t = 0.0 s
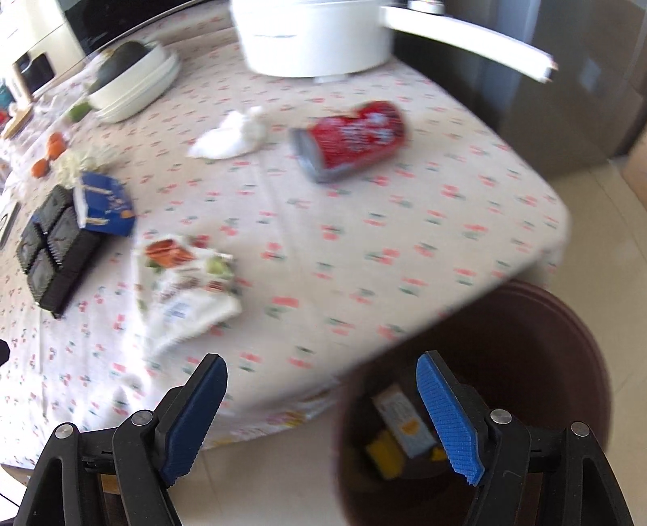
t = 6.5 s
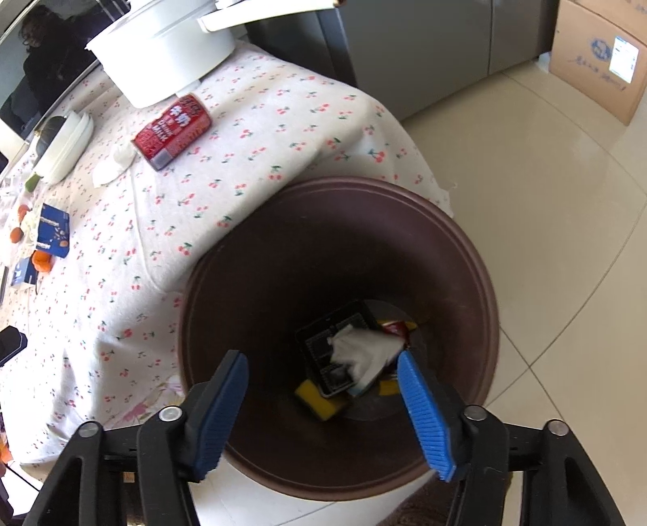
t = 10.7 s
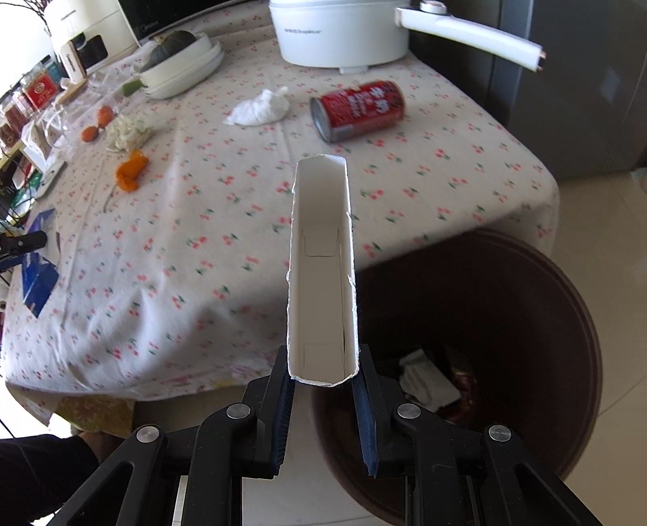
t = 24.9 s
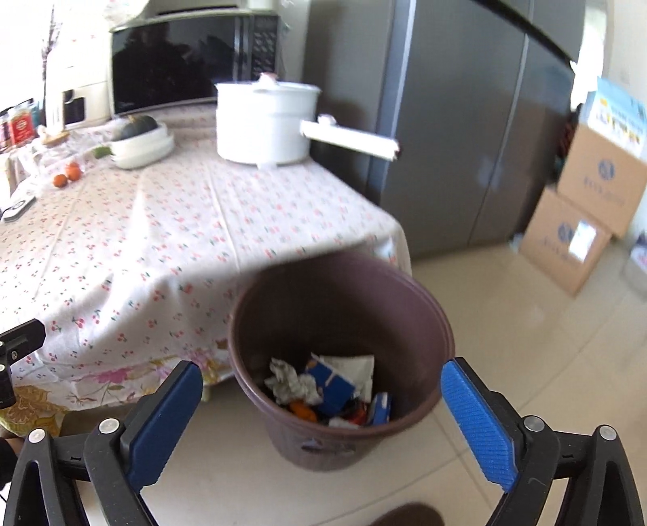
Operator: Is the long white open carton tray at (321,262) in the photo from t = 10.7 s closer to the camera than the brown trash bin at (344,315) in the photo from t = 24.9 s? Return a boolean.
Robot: True
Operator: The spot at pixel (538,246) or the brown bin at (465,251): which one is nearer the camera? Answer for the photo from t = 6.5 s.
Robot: The brown bin at (465,251)
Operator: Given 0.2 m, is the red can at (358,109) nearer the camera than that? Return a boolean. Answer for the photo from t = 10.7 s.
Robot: False
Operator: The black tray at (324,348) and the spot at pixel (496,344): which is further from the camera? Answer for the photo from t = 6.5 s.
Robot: The black tray at (324,348)
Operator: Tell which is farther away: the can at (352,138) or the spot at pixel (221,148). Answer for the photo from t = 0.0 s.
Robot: The spot at pixel (221,148)
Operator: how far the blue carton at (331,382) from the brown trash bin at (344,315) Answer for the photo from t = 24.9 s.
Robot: 0.118 m
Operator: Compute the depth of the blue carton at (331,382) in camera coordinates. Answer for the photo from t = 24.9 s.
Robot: 0.453 m
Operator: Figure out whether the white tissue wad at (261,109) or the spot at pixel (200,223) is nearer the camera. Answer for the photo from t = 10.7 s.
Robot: The spot at pixel (200,223)
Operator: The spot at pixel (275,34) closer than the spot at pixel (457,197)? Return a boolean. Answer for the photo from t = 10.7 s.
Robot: False
